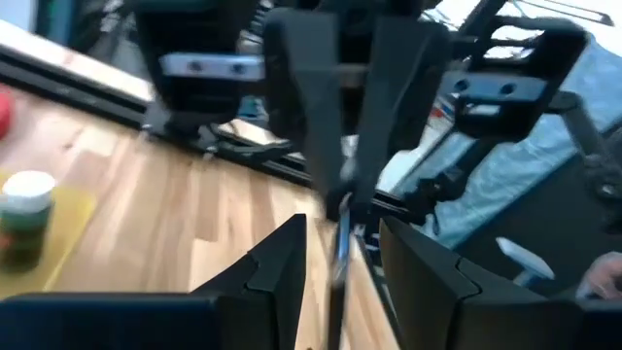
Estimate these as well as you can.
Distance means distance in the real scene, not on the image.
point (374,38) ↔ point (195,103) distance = 3.9 inches
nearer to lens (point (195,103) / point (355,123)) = Point (355,123)
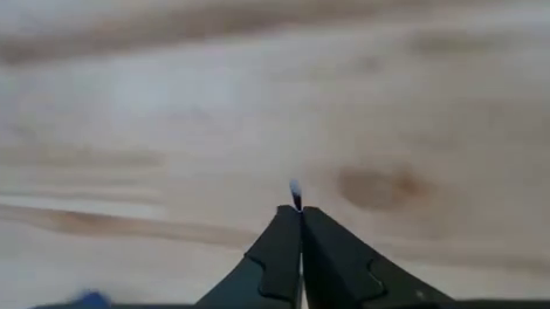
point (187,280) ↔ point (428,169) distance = 5.4 inches
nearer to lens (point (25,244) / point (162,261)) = Point (162,261)
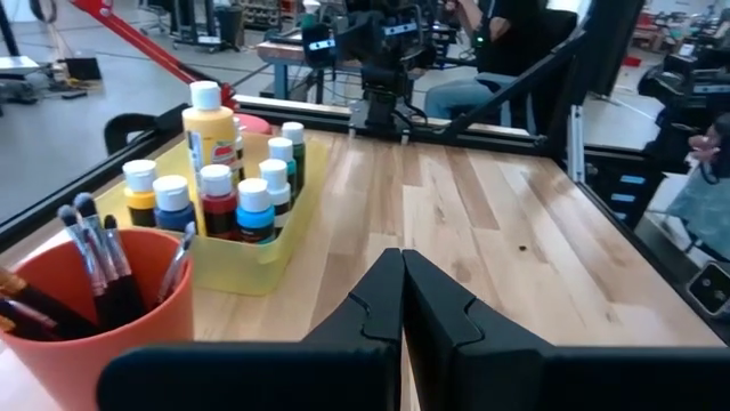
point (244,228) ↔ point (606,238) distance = 18.9 inches
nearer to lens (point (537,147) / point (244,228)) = Point (244,228)
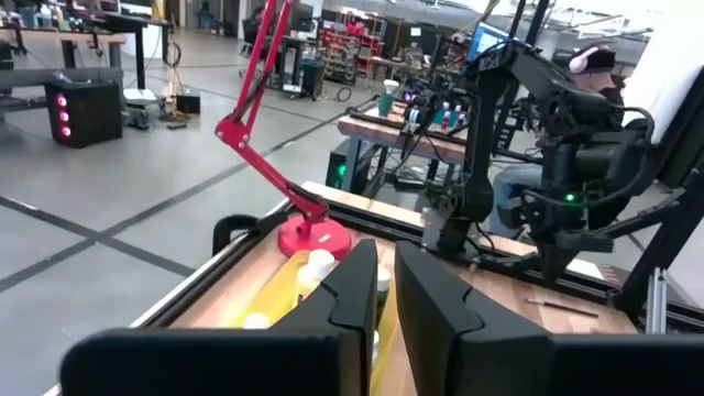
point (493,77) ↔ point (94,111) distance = 126.2 inches
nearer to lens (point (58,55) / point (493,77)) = Point (493,77)
